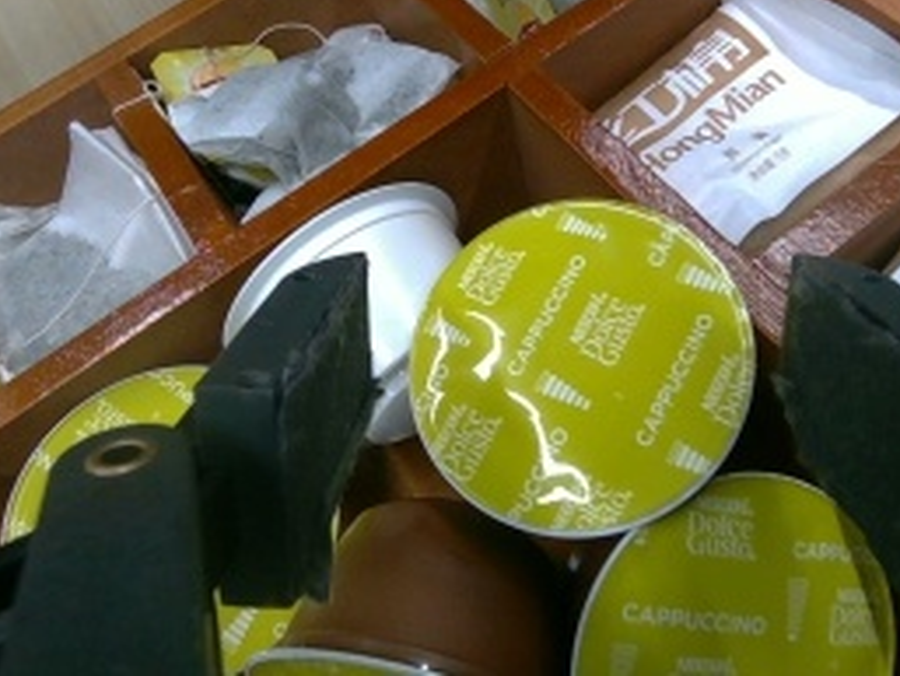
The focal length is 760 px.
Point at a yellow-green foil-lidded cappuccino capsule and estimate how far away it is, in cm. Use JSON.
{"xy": [579, 362], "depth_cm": 11.6}
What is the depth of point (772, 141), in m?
0.149
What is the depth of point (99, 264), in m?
0.161
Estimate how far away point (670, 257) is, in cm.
12.1
